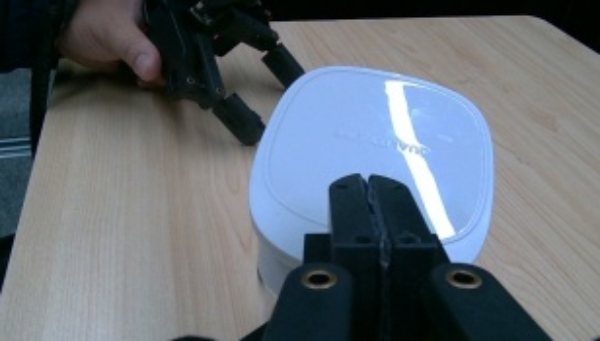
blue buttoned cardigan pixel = No blue buttoned cardigan visible
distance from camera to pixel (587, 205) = 0.301 meters
